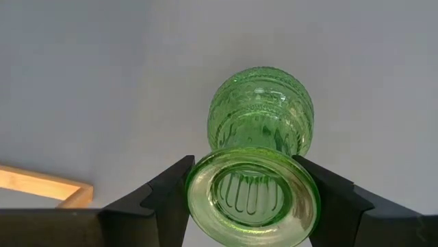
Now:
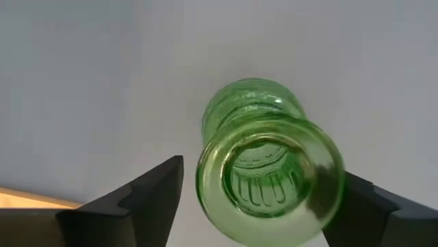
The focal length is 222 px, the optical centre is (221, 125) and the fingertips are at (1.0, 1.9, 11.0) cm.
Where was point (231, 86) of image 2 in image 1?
[238, 78]
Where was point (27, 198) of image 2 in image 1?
[33, 177]
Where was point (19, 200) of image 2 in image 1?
[25, 178]
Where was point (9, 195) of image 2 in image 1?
[15, 174]
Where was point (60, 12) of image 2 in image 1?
out of view
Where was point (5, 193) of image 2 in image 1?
[10, 172]
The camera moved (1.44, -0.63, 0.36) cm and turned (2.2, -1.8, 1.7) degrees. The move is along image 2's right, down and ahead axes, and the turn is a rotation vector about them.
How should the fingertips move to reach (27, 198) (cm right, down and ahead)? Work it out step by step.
In image 1: (33, 177)
Lens distortion: small
Without the rotation = (33, 177) rotated by (-2.2, 1.8, -1.7) degrees = (45, 190)
Disparity in x = 45 - 27 = 18 px
Pixels from centre = 45 - 221 = -176 px
Depth = (focal length × move right - pixels from centre × move ahead) / disparity = (222 × 1.44 - (-176) × 0.36) / 18 = (319.68 - (-63.36)) / 18 = 383.04 / 18 = 21.3 cm
Right of the camera ≈ -18.9 cm
Down from the camera ≈ 7.0 cm
Offset = (right, down, depth) - fingertips = (-18.9, 7.0, 21.3) - (1.0, 1.9, 11.0) = (-19.9, 5.1, 10.3) cm
Between the fingers? no
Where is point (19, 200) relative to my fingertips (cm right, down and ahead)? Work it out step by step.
In image 1: (25, 178)
Lens distortion: small
Without the rotation = (25, 178) rotated by (-2.2, 1.8, -1.7) degrees = (37, 191)
Disparity in x = 37 - 19 = 18 px
Pixels from centre = 37 - 221 = -184 px
Depth = (focal length × move right - pixels from centre × move ahead) / disparity = (222 × 1.44 - (-184) × 0.36) / 18 = (319.68 - (-66.24)) / 18 = 385.92 / 18 = 21.4 cm
Right of the camera ≈ -19.7 cm
Down from the camera ≈ 7.2 cm
Offset = (right, down, depth) - fingertips = (-19.7, 7.2, 21.4) - (1.0, 1.9, 11.0) = (-20.7, 5.3, 10.4) cm
Between the fingers? no
